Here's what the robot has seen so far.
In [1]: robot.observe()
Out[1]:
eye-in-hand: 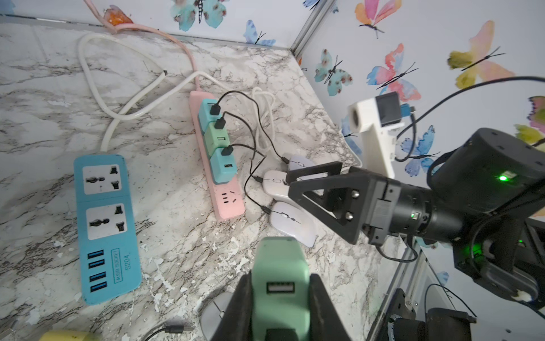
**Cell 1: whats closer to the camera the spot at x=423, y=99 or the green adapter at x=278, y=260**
the green adapter at x=278, y=260

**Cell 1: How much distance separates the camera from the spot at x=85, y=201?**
around 216 millimetres

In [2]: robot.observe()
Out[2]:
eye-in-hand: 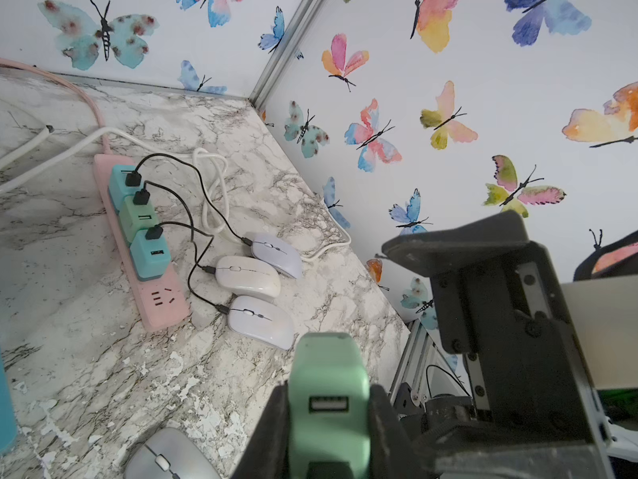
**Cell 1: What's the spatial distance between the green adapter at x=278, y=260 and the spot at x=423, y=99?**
around 624 millimetres

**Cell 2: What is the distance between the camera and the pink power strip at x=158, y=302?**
around 313 millimetres

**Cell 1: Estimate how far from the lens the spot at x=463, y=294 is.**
around 574 millimetres

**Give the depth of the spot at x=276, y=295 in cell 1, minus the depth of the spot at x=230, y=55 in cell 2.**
-537 millimetres

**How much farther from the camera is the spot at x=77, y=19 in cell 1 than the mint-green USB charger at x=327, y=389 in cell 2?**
252 millimetres

